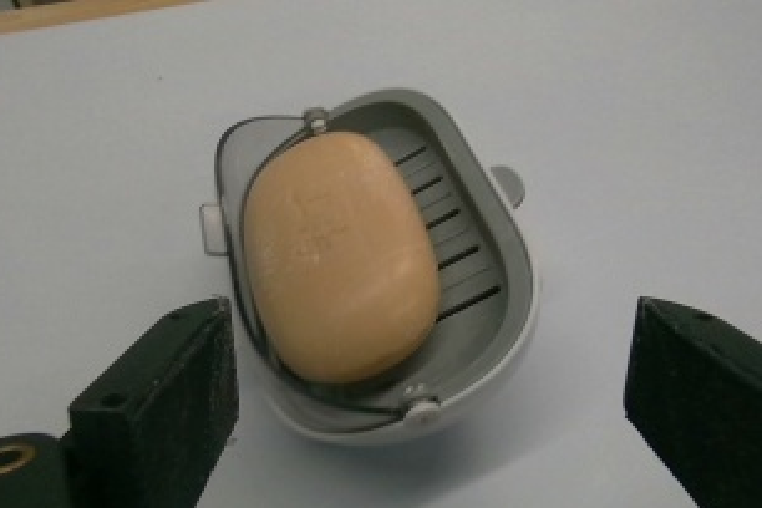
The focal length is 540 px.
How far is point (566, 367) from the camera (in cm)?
19.9
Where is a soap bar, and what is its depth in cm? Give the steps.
Position in the image: (334, 242)
Opposite edges: (252, 286), (425, 229)
Size in pixels = sqrt((425 - 252)^2 + (286 - 229)^2) = 182 px
Real size: about 5.4 cm
Depth = focal length * real size / size in pixels = 540 * 5.4 / 182 = 16.0 cm
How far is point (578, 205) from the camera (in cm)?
25.0
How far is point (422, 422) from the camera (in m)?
0.142
